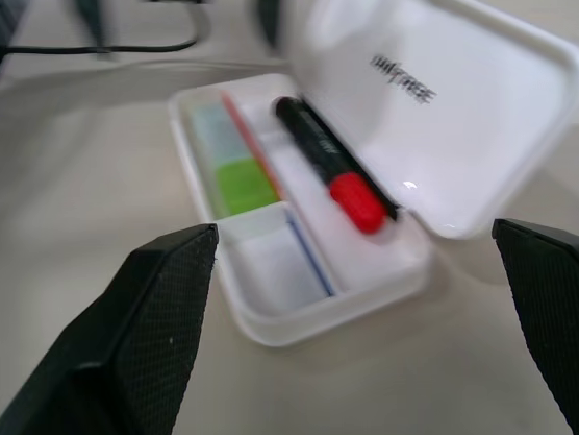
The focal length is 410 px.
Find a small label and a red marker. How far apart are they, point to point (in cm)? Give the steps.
Small label: pixel (386, 66), depth ≈ 22.7 cm
Red marker: pixel (349, 190), depth ≈ 21.0 cm
Gap across the image ≈ 7.2 cm
Depth gap = 22.7 - 21.0 = 1.7 cm
Straight-line distance = √(gap across the image² + depth gap²) = √(7.2² + 1.7²) = 7.4 cm
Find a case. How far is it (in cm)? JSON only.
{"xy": [447, 94], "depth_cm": 19.1}
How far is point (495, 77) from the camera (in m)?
0.17
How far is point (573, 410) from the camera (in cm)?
6.9
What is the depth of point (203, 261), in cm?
9.2
